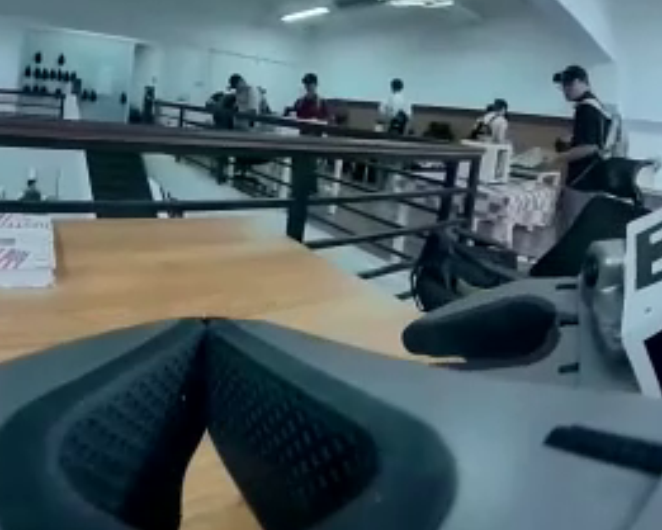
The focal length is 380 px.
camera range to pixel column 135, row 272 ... 25.0 in.
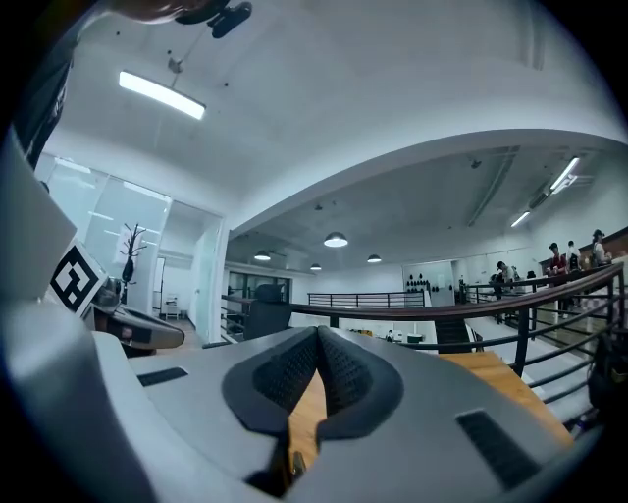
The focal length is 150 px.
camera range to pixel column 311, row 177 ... 62.2 in.
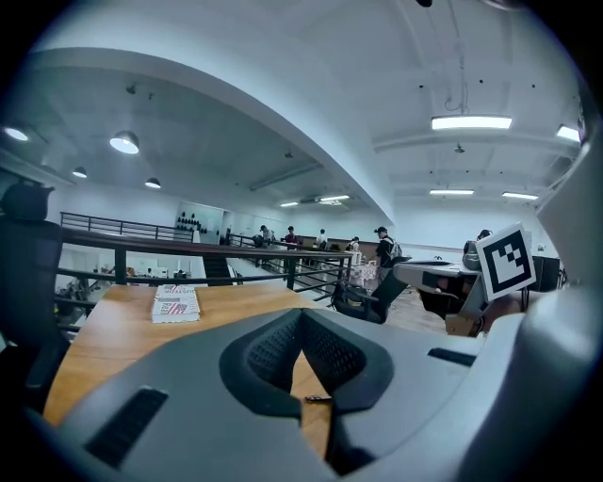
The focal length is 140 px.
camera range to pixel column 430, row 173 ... 130.8 in.
